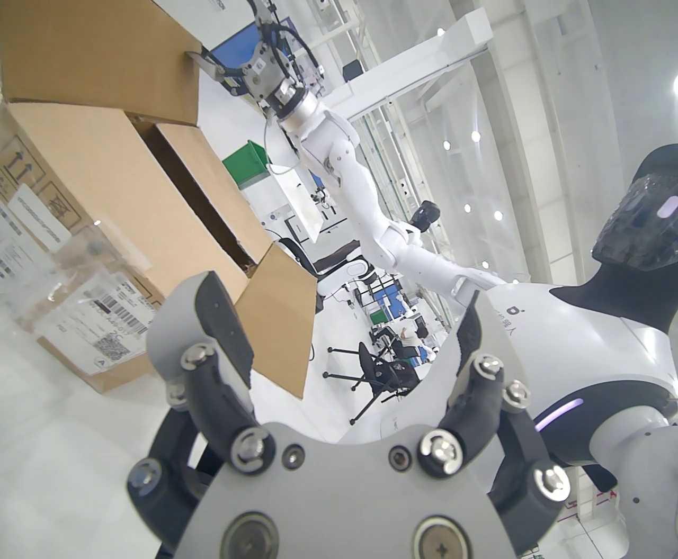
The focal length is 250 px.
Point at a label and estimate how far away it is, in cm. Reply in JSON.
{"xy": [99, 326], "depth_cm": 22.0}
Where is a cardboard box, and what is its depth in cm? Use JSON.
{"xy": [99, 53], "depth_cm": 21.2}
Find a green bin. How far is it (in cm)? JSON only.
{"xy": [246, 163], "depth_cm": 192.5}
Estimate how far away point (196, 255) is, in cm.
26.9
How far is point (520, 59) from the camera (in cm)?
358.1
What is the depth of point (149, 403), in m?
0.306
